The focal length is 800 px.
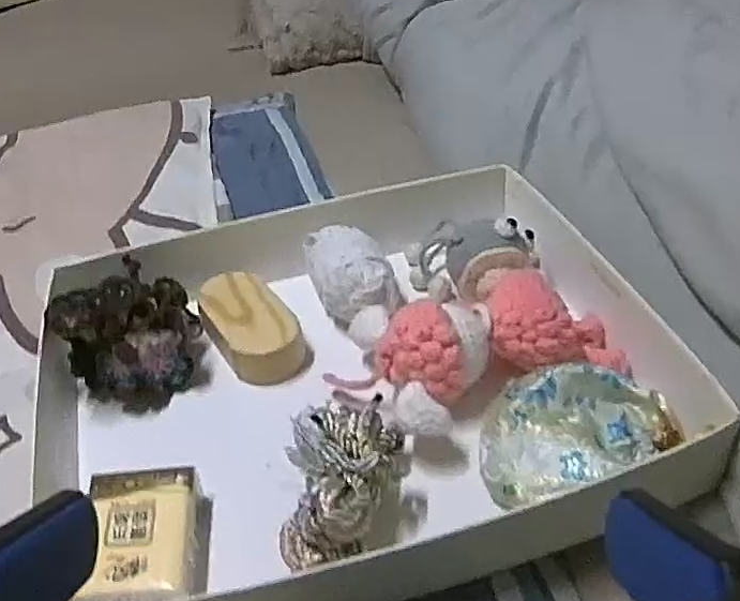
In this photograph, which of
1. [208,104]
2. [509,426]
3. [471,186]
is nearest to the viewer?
[509,426]

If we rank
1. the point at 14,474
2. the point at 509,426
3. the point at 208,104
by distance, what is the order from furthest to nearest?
the point at 208,104
the point at 14,474
the point at 509,426

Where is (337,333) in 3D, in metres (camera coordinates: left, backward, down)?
(0.019, -0.480, 0.020)

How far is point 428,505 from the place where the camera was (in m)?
0.37

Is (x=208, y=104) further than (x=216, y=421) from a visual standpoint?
Yes

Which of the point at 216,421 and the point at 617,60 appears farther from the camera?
the point at 617,60

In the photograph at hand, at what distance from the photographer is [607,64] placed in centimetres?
51.4

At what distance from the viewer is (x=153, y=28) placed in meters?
1.02

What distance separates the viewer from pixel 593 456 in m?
0.35

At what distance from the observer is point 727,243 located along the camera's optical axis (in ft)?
1.21

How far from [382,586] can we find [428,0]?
0.56m

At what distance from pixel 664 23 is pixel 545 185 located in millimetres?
146

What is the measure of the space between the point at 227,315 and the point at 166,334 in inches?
1.71

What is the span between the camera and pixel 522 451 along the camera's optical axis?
0.36 meters

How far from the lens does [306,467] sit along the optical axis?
0.39m

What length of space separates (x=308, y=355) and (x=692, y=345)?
0.22 metres

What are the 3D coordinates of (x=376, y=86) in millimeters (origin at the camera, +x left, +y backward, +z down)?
(-7, -839, -230)

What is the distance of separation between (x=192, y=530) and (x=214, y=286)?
186 mm

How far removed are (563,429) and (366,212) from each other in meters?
0.22

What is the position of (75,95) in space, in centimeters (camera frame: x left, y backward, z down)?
(34.2, -86.6, -23.9)

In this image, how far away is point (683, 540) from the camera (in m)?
0.10

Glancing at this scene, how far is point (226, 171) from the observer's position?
644 millimetres

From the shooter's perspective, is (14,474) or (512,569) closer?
(512,569)
